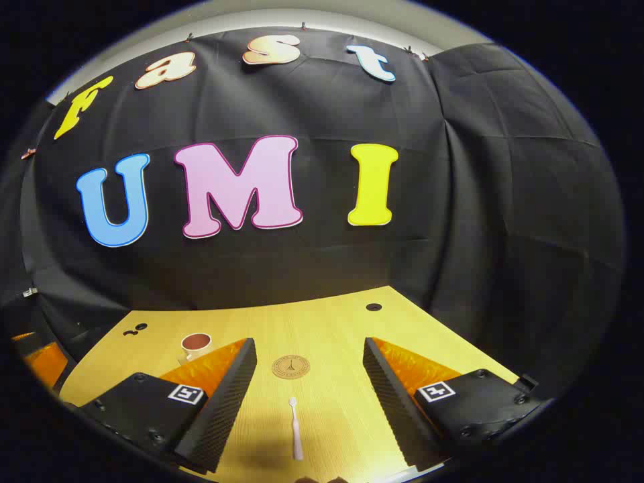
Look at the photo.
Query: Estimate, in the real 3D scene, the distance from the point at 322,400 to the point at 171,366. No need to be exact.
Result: 411 mm
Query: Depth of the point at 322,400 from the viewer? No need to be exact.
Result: 310 mm
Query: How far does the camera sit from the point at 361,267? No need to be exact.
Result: 765 mm
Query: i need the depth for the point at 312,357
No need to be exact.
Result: 454 mm
